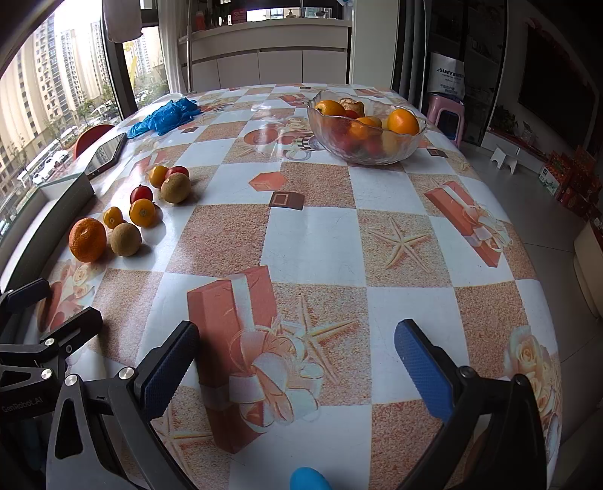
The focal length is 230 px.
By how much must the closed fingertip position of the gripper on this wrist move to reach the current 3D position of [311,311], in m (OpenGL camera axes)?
(0.007, 0.008, 0.009)

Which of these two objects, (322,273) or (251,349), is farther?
(322,273)

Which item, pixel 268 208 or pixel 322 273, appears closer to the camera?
pixel 322 273

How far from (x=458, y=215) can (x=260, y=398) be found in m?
0.199

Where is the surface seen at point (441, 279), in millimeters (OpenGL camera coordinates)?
(93, -14, -128)

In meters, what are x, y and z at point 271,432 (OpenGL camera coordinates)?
(-0.011, -0.079, -0.083)

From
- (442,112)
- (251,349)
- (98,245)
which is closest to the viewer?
(251,349)

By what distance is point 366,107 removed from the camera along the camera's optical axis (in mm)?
230

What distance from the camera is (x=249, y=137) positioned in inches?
9.92

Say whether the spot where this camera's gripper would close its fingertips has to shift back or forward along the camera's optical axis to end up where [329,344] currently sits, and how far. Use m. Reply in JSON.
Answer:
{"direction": "back", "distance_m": 0.020}

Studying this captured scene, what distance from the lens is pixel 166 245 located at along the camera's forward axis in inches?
5.87

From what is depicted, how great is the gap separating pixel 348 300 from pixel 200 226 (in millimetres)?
115

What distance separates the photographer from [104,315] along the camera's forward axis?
0.374ft

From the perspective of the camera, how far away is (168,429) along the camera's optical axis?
78 millimetres

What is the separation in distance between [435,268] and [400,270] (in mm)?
27

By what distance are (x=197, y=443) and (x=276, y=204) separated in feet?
0.533

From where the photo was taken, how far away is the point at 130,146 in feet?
0.965

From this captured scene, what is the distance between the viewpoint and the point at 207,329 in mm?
113

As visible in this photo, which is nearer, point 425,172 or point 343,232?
point 343,232

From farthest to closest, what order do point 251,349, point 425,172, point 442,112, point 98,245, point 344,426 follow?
point 442,112
point 425,172
point 98,245
point 251,349
point 344,426

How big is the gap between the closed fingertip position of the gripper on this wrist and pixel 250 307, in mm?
28

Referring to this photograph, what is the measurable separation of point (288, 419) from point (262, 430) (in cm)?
1.3

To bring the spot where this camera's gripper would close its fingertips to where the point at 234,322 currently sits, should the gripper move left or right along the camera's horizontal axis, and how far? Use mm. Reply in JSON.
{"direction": "left", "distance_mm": 33}

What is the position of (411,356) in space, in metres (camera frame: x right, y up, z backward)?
(0.051, -0.044, -0.087)

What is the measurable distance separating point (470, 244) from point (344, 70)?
60.64 inches

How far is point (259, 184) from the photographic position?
18.9 centimetres

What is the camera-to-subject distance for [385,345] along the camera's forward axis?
0.107 meters
